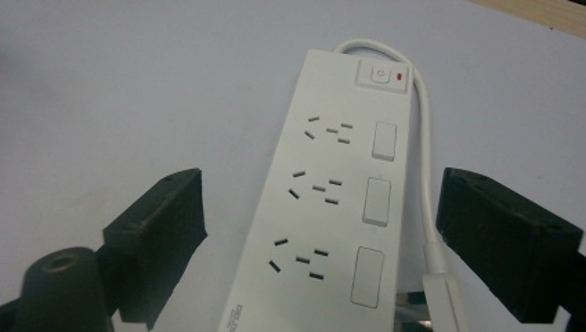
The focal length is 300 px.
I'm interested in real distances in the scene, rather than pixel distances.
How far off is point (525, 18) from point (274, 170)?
11.81 inches

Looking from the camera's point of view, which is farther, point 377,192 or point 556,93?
point 556,93

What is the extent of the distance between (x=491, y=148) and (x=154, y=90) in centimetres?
27.7

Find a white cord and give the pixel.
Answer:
(426, 172)

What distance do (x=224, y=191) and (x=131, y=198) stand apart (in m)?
0.066

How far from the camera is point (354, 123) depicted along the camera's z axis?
0.208 meters

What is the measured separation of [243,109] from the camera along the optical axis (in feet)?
0.813

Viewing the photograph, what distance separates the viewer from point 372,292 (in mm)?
155

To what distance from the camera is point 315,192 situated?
7.24 inches

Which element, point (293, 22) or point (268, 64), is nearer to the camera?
point (268, 64)

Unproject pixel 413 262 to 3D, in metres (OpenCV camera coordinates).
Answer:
(0.075, 0.060, 0.185)

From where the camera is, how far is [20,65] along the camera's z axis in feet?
0.920

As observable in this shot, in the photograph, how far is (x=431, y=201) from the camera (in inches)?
8.02

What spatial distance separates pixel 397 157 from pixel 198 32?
0.749ft

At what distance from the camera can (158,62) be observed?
277 mm

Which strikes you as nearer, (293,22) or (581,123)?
(581,123)

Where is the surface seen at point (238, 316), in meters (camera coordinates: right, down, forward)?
(-0.028, 0.077, 0.153)

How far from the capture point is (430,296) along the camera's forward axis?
0.148 m
